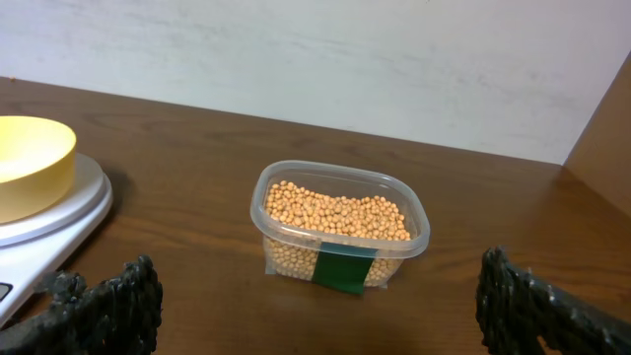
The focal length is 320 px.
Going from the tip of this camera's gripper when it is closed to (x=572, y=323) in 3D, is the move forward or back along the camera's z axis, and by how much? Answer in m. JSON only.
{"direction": "back", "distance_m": 0.034}

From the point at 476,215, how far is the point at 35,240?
0.496 metres

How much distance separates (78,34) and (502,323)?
0.692 meters

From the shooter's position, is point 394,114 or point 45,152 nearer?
point 45,152

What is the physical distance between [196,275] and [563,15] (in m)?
0.681

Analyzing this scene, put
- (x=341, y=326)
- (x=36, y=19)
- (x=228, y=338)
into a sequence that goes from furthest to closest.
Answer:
(x=36, y=19)
(x=341, y=326)
(x=228, y=338)

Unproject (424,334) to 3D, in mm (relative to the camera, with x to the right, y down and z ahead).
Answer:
(96, 136, 272)

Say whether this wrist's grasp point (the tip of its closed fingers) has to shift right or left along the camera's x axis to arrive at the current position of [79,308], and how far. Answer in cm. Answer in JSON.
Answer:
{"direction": "left", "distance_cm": 5.1}

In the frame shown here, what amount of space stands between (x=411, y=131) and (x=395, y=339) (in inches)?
17.81

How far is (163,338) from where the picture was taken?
23.7 centimetres

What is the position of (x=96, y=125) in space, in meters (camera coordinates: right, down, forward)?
(-0.338, -0.078, 0.496)

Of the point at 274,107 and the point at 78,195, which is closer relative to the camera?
the point at 78,195

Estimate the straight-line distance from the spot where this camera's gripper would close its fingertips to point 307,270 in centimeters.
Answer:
19.6

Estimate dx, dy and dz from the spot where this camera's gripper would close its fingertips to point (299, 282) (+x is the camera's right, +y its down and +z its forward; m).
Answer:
(-0.012, 0.065, 0.204)

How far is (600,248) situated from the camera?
43.6 centimetres

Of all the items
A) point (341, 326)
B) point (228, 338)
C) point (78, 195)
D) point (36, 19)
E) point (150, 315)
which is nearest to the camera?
point (150, 315)

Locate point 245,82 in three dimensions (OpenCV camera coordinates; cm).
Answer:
(-12.2, -17.0, 58.0)

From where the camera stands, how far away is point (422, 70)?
574 mm

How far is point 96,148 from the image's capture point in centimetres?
44.1

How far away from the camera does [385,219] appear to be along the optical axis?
30.8 cm

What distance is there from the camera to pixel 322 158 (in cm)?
51.4

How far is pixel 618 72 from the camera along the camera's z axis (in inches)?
22.82

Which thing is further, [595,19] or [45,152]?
[595,19]

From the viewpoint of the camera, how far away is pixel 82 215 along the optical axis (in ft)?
0.945

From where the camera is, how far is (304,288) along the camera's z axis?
11.58 inches

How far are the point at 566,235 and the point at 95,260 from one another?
0.579 meters

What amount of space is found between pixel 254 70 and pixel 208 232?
1.115 ft
